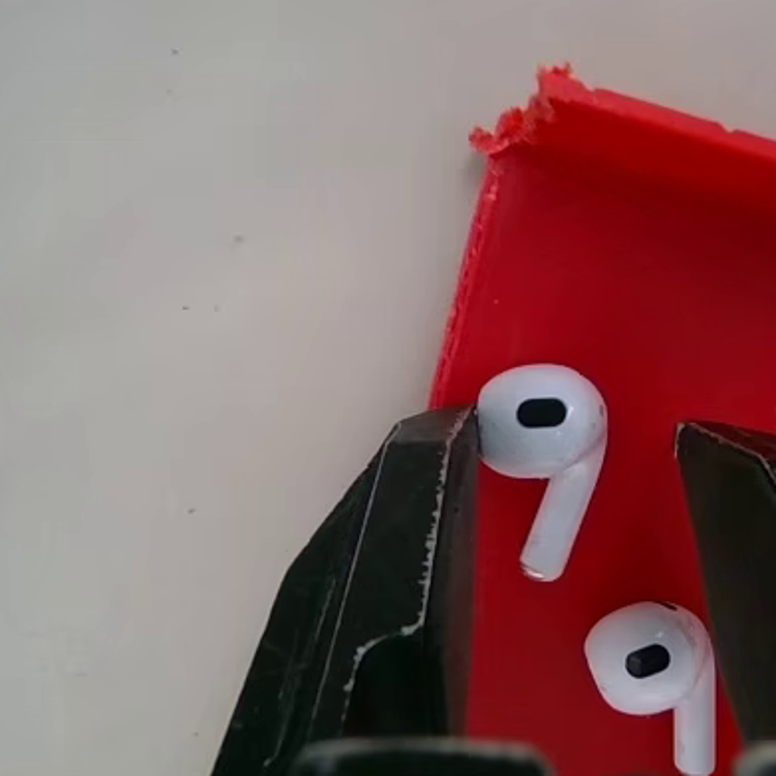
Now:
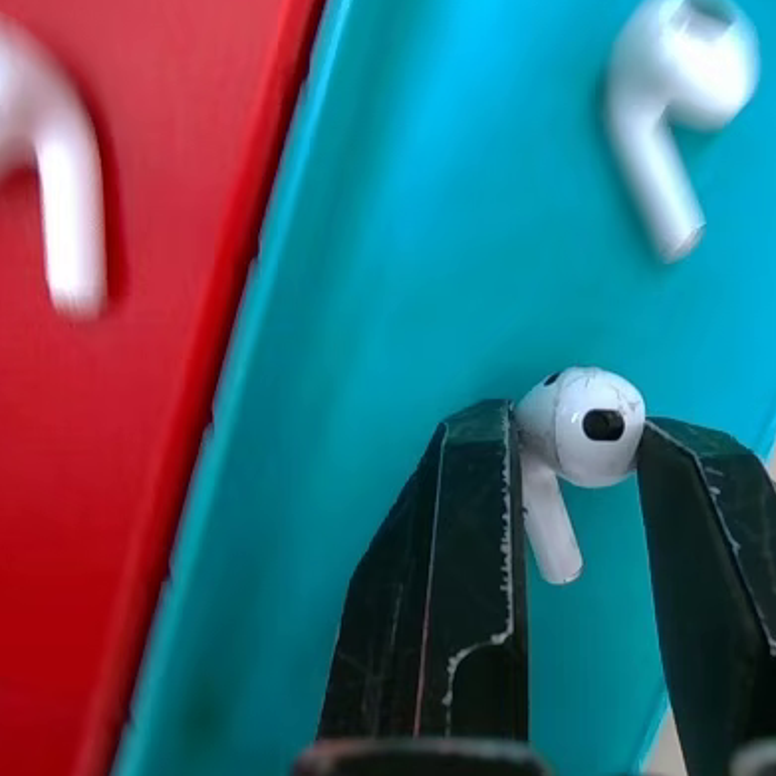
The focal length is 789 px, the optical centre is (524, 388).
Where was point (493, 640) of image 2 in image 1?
on the gripper
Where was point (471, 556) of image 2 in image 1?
on the gripper
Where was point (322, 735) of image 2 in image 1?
on the gripper
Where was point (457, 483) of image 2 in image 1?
on the gripper
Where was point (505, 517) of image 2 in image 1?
on the gripper
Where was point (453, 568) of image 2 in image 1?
on the gripper
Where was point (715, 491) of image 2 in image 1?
on the gripper
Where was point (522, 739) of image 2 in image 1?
on the gripper
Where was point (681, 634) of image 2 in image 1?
on the gripper
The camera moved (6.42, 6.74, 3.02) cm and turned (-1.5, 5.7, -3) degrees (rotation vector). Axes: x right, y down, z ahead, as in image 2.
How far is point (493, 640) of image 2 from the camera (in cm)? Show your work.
Match in image 1: it moves with the camera, so can't triangulate
Depth ≈ 5.8 cm
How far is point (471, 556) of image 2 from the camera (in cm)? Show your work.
Match in image 1: it moves with the camera, so can't triangulate
Depth ≈ 6.5 cm
